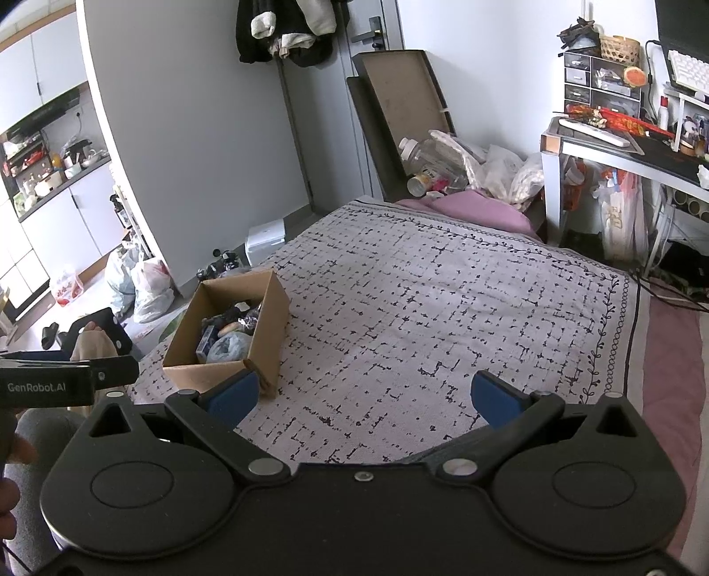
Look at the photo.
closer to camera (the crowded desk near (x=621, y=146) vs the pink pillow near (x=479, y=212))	the crowded desk
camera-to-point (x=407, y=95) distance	94.5 cm
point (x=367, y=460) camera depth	35.4 cm
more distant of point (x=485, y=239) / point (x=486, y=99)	point (x=486, y=99)
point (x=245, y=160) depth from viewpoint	151.4 cm
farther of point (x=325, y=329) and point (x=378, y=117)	point (x=378, y=117)
